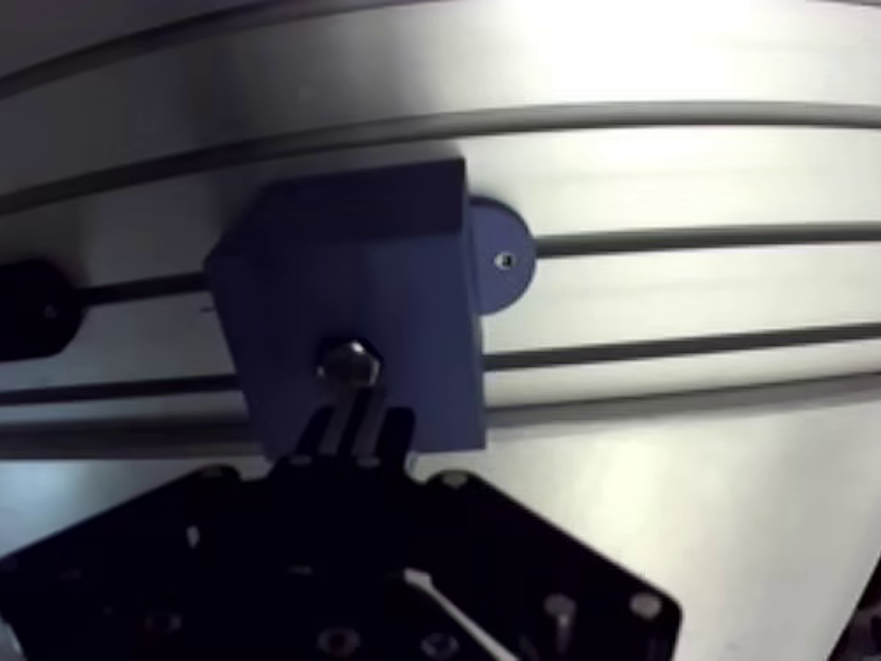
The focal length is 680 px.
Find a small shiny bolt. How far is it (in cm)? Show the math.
Position in the image: (350, 366)
Edges: (326, 352), (376, 378)
Size in pixels = √((376 − 326)² + (378 − 352)²) = 56 px
Real size ≈ 1.6 cm
Distance from the camera = focal length × real size / size in pixels = 680 × 1.6 / 56 = 19.4 cm
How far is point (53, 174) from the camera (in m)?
0.227
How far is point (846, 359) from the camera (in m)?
0.285
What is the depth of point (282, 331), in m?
0.186
